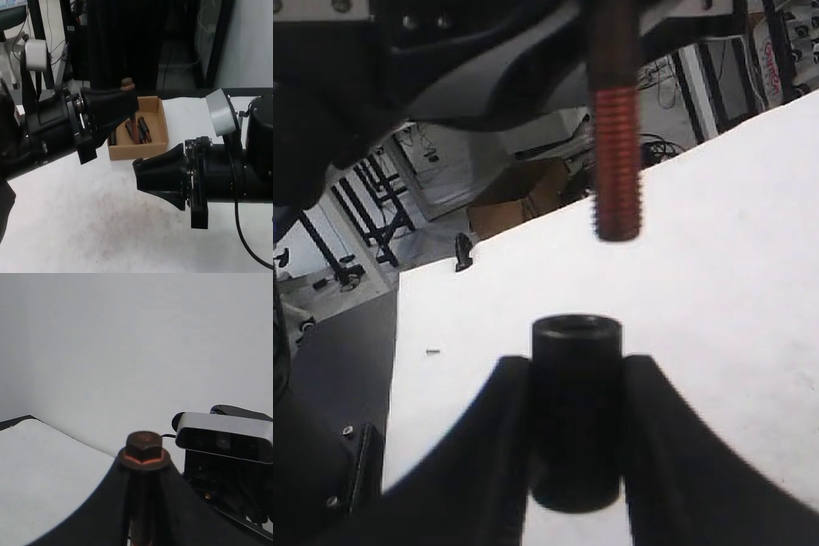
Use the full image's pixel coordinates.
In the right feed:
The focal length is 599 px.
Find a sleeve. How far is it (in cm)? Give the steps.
Location: (578, 443)
Edge pixels: (577, 314), (577, 513)
Span in pixels = 513 − 314 = 199 px
Actual span ≈ 3.5 cm
Distance = focal length × actual span / span in pixels = 599 × 3.5 / 199 = 10.5 cm
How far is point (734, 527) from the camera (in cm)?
6.4
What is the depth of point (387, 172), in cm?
329.1
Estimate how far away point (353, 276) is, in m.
2.661
